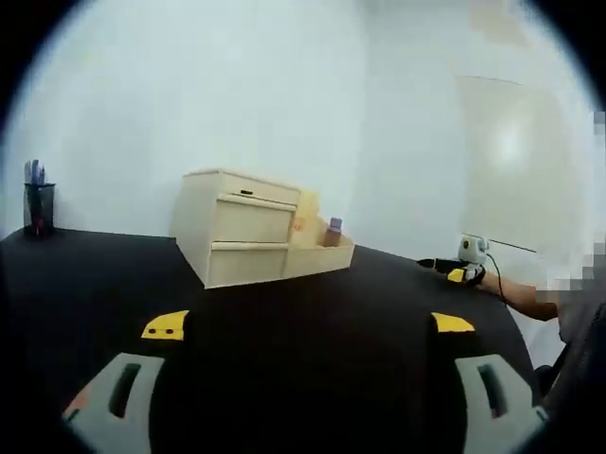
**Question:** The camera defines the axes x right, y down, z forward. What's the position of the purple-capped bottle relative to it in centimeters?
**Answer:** 6.1, 1.0, 45.1

